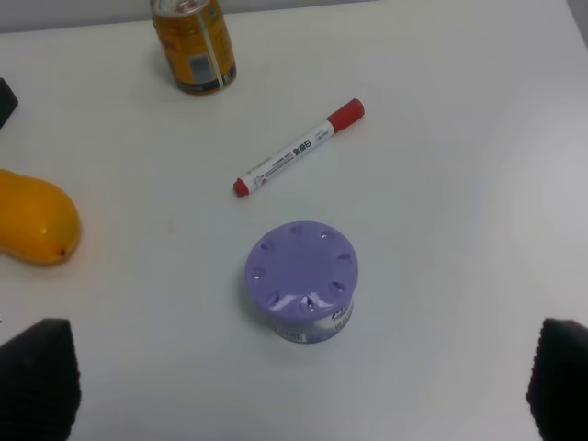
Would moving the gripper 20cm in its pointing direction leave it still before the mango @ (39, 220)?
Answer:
yes
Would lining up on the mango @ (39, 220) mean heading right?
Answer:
no
